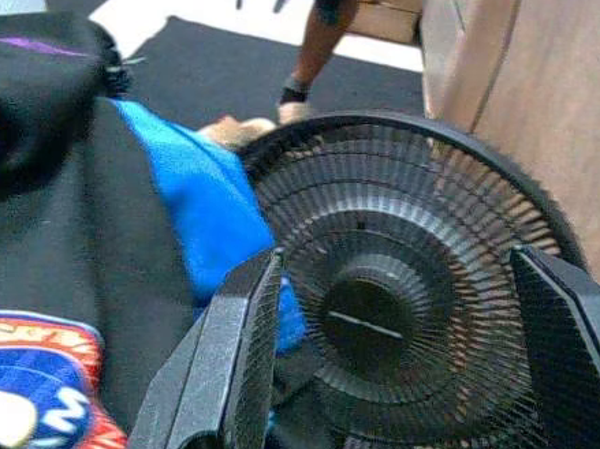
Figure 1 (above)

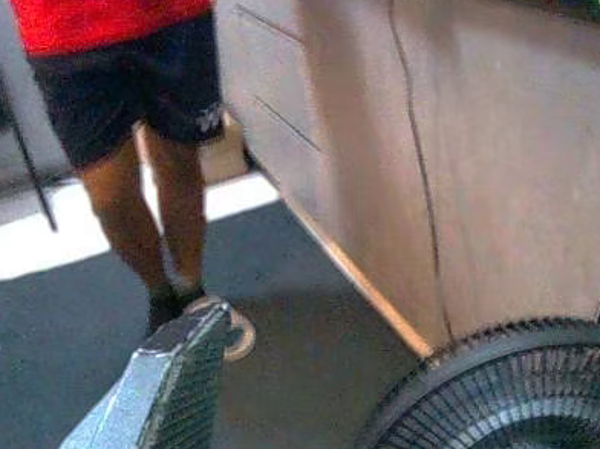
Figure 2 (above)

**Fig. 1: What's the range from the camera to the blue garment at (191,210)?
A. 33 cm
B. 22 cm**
B. 22 cm

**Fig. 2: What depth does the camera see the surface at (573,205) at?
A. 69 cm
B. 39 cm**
A. 69 cm

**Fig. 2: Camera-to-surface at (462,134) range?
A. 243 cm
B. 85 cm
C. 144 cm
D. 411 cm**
B. 85 cm

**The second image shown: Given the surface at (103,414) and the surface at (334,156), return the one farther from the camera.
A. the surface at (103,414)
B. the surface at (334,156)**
B. the surface at (334,156)

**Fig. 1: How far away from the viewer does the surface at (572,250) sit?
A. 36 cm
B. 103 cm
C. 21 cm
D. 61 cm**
A. 36 cm

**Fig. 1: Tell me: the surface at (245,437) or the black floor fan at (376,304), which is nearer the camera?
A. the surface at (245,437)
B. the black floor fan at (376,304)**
A. the surface at (245,437)

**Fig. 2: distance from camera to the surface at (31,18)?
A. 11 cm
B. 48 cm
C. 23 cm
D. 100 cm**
D. 100 cm

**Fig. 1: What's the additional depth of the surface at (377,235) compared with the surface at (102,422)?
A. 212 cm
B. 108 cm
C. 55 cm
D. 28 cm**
D. 28 cm

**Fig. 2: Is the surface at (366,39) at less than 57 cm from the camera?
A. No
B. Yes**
A. No

